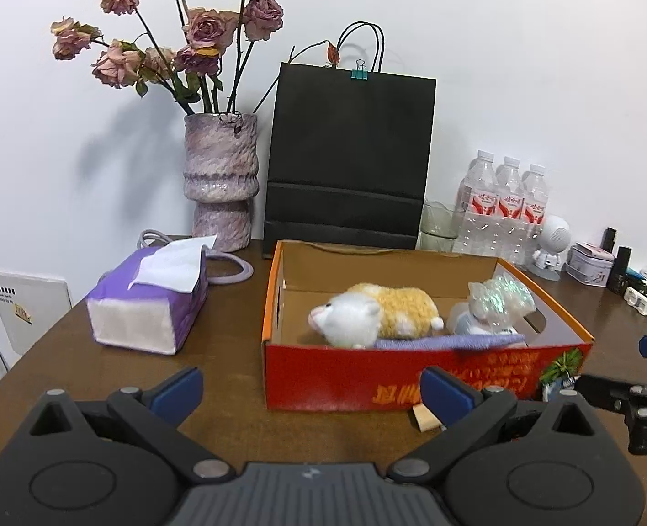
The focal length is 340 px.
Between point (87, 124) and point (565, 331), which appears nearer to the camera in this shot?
point (565, 331)

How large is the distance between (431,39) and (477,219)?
0.36 m

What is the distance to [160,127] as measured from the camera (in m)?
0.60

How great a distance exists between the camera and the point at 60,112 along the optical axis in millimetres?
573

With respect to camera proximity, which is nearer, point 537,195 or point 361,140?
point 361,140

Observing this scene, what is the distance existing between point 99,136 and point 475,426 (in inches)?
32.34

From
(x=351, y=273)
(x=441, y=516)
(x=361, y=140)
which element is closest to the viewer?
(x=441, y=516)

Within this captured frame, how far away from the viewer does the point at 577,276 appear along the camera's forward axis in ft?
2.12

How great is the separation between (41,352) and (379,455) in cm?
36.8

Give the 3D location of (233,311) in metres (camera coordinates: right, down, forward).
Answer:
(-0.111, 0.059, 0.408)

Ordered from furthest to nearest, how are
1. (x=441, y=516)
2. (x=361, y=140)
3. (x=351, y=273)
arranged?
(x=361, y=140), (x=351, y=273), (x=441, y=516)

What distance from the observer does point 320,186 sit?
54.1 cm

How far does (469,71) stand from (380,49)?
18.2cm

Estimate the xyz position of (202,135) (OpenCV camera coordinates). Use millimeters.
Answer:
(-190, -204, 493)

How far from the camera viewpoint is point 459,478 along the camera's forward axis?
51mm

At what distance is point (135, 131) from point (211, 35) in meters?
0.35

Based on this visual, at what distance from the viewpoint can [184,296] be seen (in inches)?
12.67

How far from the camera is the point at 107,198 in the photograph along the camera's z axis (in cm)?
65.5

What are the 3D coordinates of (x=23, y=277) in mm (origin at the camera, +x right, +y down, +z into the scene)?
(-894, 24, 724)

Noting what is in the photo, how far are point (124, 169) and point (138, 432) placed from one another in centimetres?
73.1

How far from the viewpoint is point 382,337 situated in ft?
1.10

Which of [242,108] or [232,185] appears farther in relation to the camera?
[242,108]

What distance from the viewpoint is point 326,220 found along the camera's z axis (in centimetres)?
55.7
